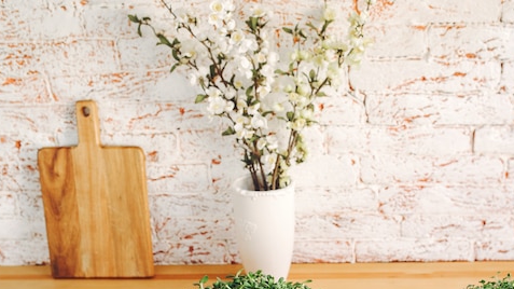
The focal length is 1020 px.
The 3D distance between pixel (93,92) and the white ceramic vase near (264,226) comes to 1.0ft.
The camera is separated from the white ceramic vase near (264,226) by 4.5ft.
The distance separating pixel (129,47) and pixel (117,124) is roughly 0.4ft.
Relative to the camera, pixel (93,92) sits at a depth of 4.7ft.
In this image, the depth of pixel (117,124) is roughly 4.8ft.
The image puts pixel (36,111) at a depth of 4.7ft.
